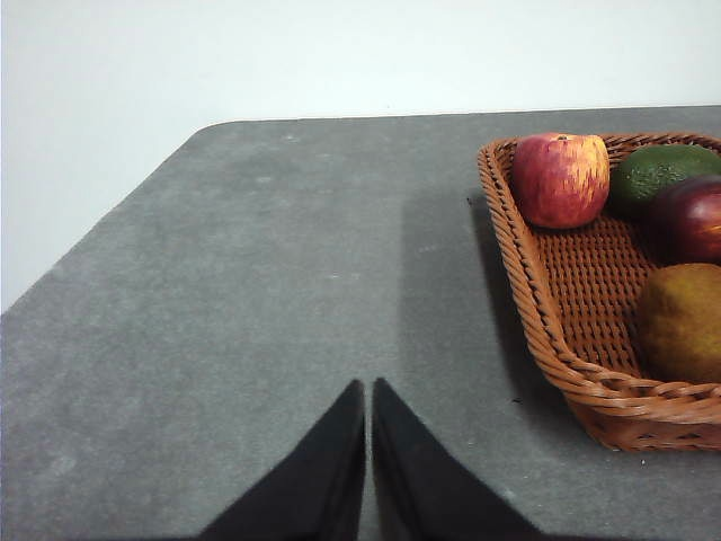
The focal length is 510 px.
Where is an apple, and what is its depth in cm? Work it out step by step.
Position in the image: (561, 169)
Edges: (559, 133), (559, 228)
Size in the image = 228 − 133 = 95 px
Real size ≈ 6.8 cm
Distance = focal length × real size ÷ size in the image = 510 × 6.8 ÷ 95 = 36.5 cm
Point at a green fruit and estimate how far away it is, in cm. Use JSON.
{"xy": [651, 168], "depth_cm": 37.0}
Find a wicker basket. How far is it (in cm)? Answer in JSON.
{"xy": [577, 278], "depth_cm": 34.1}
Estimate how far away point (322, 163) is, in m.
0.576
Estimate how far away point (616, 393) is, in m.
0.194
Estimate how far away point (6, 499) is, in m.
0.234
